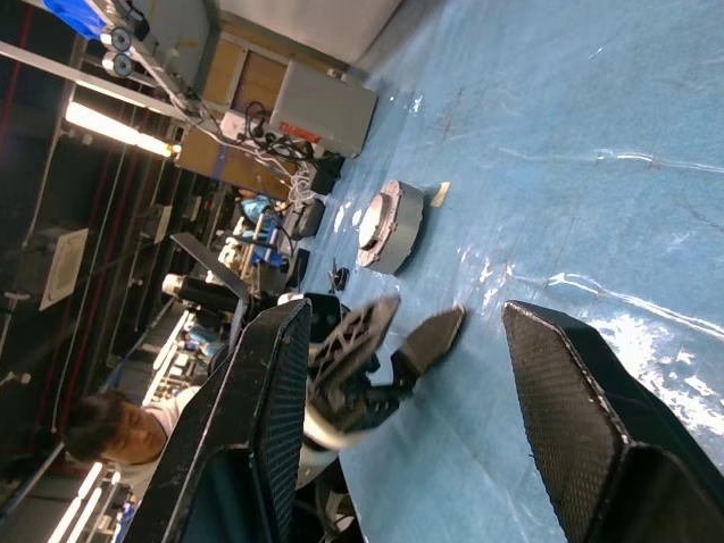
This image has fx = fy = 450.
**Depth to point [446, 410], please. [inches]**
roughly 11.4 inches

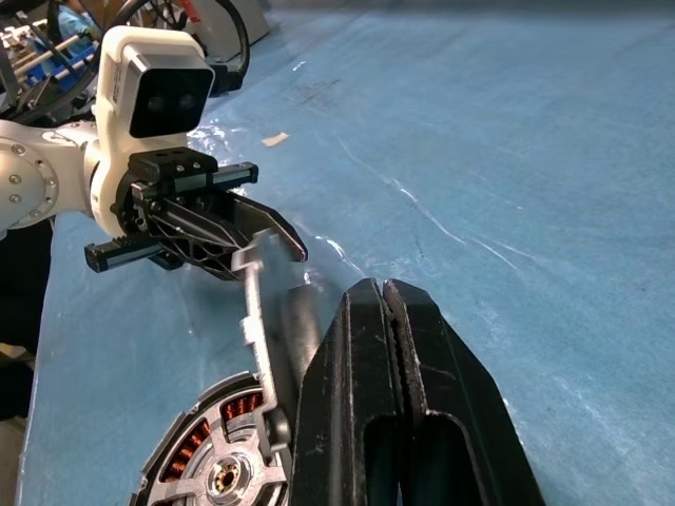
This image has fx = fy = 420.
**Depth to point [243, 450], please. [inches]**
roughly 6.7 inches

